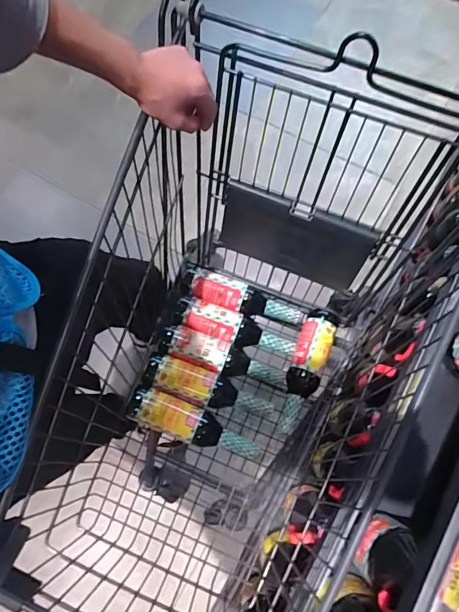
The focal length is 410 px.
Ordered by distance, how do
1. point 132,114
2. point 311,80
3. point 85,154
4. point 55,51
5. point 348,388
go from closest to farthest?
point 55,51 < point 311,80 < point 348,388 < point 132,114 < point 85,154

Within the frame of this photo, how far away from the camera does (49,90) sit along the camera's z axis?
1492 millimetres

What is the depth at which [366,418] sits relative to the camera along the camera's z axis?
0.88 m

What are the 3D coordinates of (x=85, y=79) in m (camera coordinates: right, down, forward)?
(-0.493, -0.777, 1.395)

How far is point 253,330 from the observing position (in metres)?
0.86

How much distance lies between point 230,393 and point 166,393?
0.12m

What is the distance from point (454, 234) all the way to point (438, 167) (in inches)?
4.85

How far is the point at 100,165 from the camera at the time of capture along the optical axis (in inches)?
61.66

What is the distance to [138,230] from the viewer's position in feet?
1.95

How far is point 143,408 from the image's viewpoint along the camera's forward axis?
0.74 meters

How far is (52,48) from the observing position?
1.349 feet

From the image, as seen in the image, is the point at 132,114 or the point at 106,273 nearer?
the point at 106,273

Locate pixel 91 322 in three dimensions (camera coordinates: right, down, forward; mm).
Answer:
(-180, 21, 532)

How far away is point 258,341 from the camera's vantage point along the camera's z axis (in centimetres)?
86.1

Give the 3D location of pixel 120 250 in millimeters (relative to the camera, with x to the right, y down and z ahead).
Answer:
(-151, -77, 563)

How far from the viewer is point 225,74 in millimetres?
553

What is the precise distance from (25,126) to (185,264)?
1163 millimetres

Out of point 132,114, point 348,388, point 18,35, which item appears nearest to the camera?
point 18,35

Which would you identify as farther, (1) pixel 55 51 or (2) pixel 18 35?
(1) pixel 55 51

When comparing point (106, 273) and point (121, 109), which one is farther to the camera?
point (121, 109)

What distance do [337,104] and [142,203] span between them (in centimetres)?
29.0

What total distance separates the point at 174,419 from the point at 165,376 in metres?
0.08

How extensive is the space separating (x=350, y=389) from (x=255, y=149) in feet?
2.08
